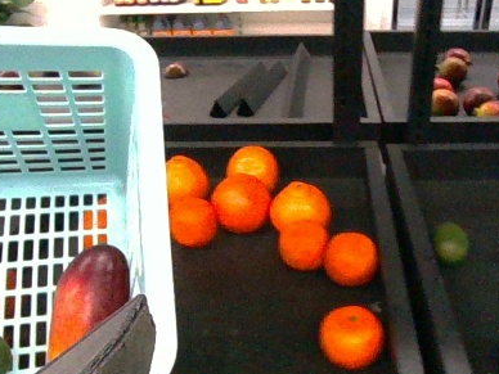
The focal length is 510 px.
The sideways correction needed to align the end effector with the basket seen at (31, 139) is 260 mm left.
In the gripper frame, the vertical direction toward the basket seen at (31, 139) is down.
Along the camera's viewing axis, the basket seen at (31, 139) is 457 mm out.
